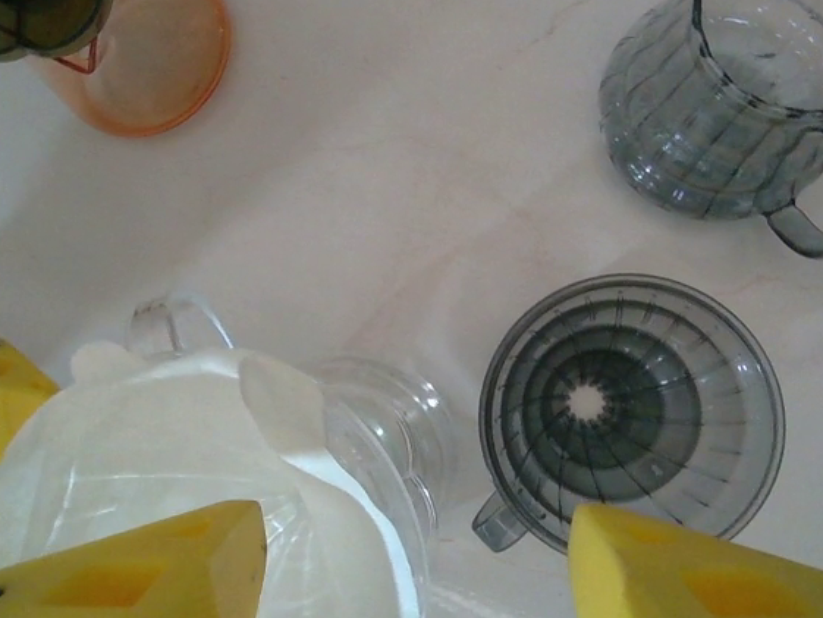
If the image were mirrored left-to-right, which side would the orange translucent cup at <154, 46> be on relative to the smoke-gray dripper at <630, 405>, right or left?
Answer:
right
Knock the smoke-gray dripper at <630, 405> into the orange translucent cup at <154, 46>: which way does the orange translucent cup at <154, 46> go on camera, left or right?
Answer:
left
